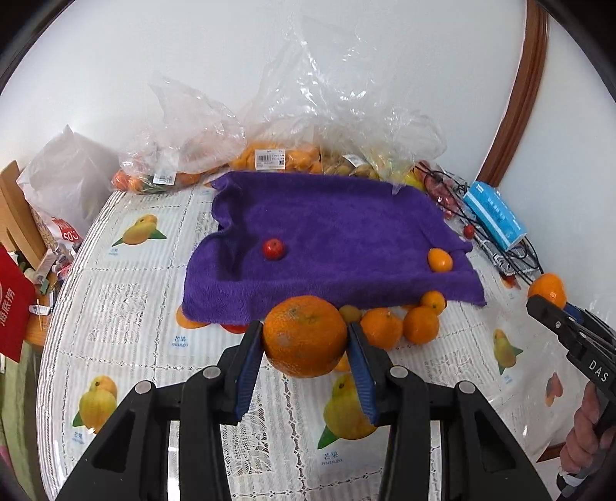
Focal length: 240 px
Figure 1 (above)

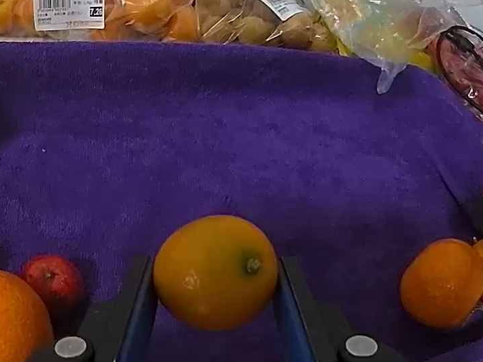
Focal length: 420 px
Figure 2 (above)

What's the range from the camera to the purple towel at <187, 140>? 23.0 cm.
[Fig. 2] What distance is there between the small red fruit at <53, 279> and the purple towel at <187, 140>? 11.5 cm.
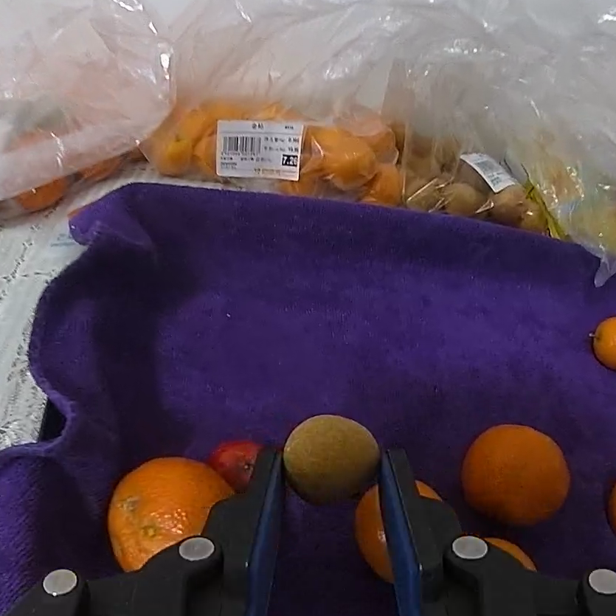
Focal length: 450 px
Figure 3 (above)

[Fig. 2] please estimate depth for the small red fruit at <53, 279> 14.0 cm.
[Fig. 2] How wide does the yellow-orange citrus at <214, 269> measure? 3.3 cm.
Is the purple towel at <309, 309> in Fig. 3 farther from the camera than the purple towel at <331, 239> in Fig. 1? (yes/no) No.
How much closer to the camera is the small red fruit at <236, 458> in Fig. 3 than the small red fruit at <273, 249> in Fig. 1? 12.0 cm.
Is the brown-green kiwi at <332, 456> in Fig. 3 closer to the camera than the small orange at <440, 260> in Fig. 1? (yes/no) Yes.
